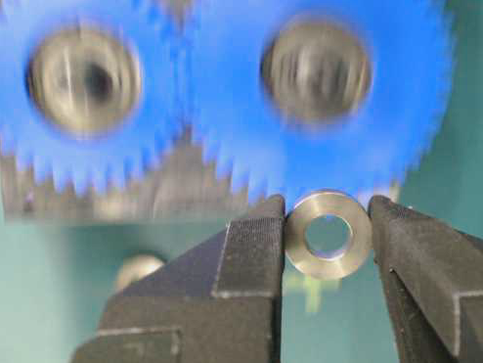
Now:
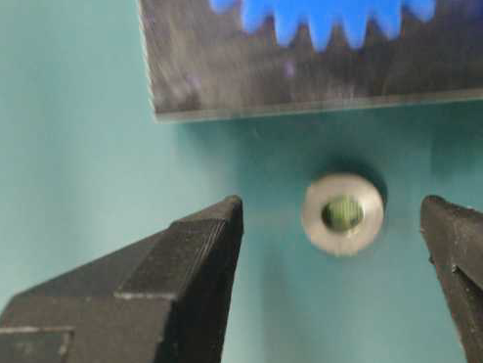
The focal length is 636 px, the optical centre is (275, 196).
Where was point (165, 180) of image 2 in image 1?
[25, 265]
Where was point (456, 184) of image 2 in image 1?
hidden
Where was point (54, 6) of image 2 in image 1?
out of view
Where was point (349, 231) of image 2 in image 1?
hidden
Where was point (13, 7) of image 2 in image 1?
out of view
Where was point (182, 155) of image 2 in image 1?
[37, 249]
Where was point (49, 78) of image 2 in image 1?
out of view
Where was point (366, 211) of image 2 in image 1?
hidden
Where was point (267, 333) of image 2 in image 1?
out of view
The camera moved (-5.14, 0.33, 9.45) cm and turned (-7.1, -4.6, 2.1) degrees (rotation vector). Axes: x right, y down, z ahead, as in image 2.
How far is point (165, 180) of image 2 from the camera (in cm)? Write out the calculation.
In image 1: (25, 265)
Lens distortion: small
With the camera's turn undone = (25, 265) rotated by (7.1, 4.6, -2.1) degrees = (85, 193)
Parallax in x = 85 − 165 = -80 px
Pixels from centre = 85 − 275 = -190 px
Depth = (focal length × move right − pixels from centre × move ahead) ÷ parallax = (636 × (-5.14) − (-190) × 9.45) ÷ (-80) = (-3269.04 − (-1795.5)) ÷ (-80) = -1473.54 ÷ (-80) = 18.4 cm
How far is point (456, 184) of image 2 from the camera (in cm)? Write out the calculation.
In image 1: hidden, so can't triangulate
Estimated depth ≈ 18.0 cm
